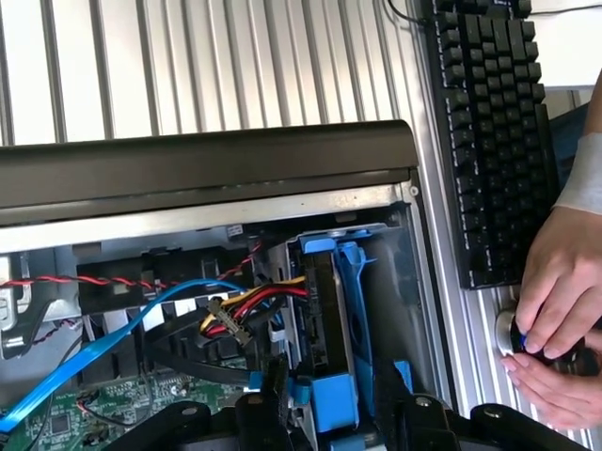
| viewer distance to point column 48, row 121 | 317 millimetres |
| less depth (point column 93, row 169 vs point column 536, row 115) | point column 93, row 169 |
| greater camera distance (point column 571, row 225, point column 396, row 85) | point column 396, row 85 |
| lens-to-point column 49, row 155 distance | 162 millimetres |
